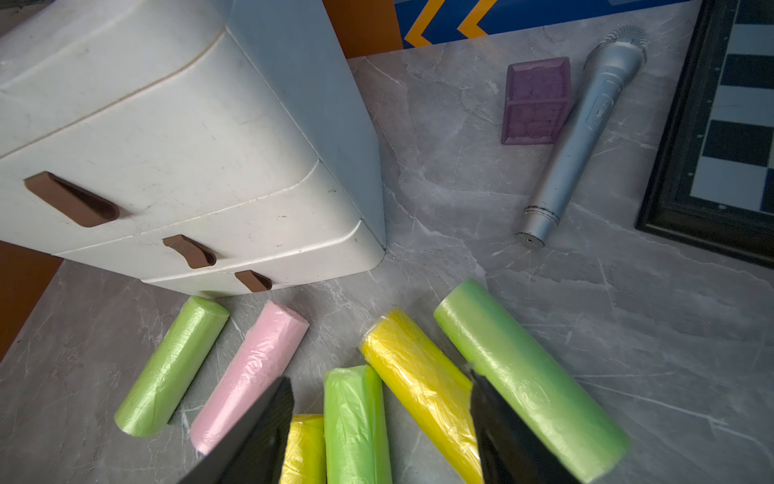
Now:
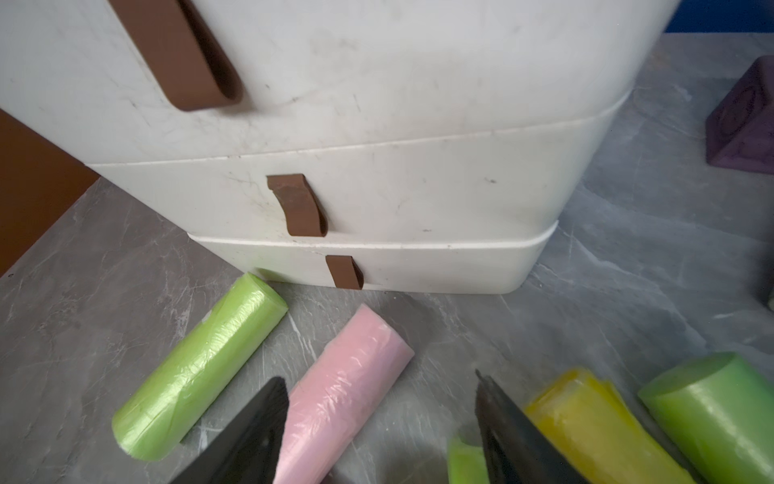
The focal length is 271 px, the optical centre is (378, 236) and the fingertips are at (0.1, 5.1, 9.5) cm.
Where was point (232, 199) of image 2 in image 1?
[152, 254]
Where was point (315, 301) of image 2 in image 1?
[249, 305]
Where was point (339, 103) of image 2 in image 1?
[171, 203]
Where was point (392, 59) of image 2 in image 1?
[180, 185]
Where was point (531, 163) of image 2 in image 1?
[291, 205]
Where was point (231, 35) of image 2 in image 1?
[99, 190]
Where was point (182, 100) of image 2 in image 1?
[85, 224]
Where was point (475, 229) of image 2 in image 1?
[305, 239]
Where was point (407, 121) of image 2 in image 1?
[211, 203]
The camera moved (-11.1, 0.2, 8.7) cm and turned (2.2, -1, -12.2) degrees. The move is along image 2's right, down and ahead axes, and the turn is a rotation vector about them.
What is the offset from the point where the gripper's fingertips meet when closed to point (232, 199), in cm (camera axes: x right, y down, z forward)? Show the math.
Match in image 1: (152, 254)
Lens distortion: small
Without the rotation = (152, 254) rotated by (-2.2, 1, 12.2) degrees = (160, 217)
Shift in x = 160 − 232 = -72 px
Pixels from centre = 160 − 378 = -218 px
Depth = (focal length × move right − pixels from centre × move ahead) / shift = (271 × (-11.1) − (-218) × 8.7) / (-72) = (-3008.1 − (-1896.6)) / (-72) = -1111.5 / (-72) = 15.4 cm
Right of the camera = (x − centre x) × depth / focal length = (232 − 378) × 15.4 / 271 = -8.3 cm
Down from the camera = (y − centre y) × depth / focal length = (199 − 236) × 15.4 / 271 = -2.1 cm
Offset = (right, down, depth) − fingertips = (-8.3, -2.1, 15.4) − (0.1, 5.1, 9.5) = (-8.4, -7.2, 5.9) cm
Between the fingers? no
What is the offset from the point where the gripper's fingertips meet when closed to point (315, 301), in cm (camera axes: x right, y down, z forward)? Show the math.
Match in image 1: (249, 305)
Lens distortion: small
Without the rotation = (249, 305) rotated by (-2.2, 1, 12.2) degrees = (241, 287)
Shift in x = 241 − 315 = -74 px
Pixels from centre = 241 − 378 = -137 px
Depth = (focal length × move right − pixels from centre × move ahead) / shift = (271 × (-11.1) − (-137) × 8.7) / (-74) = (-3008.1 − (-1191.9)) / (-74) = -1816.2 / (-74) = 24.5 cm
Right of the camera ≈ -5.7 cm
Down from the camera ≈ 5.5 cm
Offset = (right, down, depth) − fingertips = (-5.7, 5.5, 24.5) − (0.1, 5.1, 9.5) = (-5.8, 0.4, 15.0) cm
Between the fingers? no
